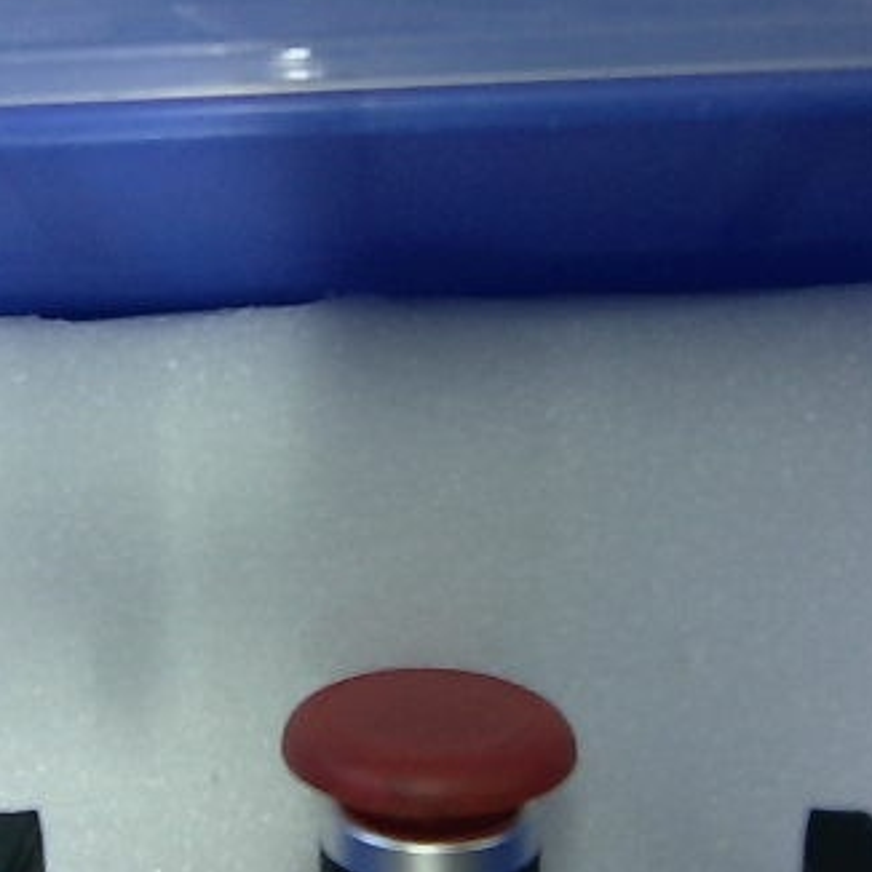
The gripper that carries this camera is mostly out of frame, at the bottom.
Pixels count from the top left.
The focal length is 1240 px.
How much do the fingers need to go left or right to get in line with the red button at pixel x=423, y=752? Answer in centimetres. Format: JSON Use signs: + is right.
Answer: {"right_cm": -0.2}
